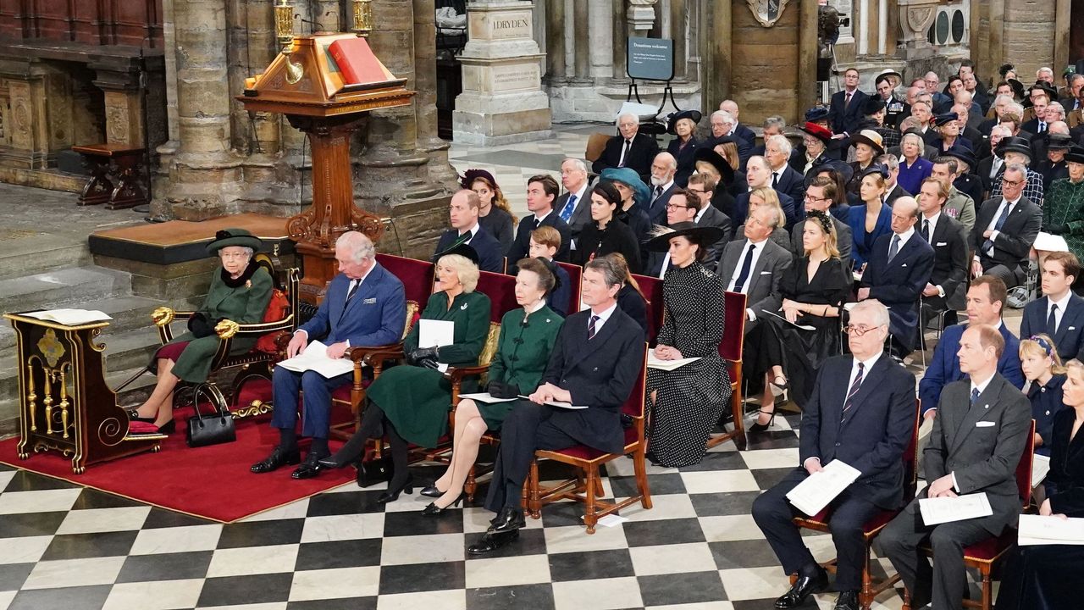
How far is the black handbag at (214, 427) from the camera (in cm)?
835.2
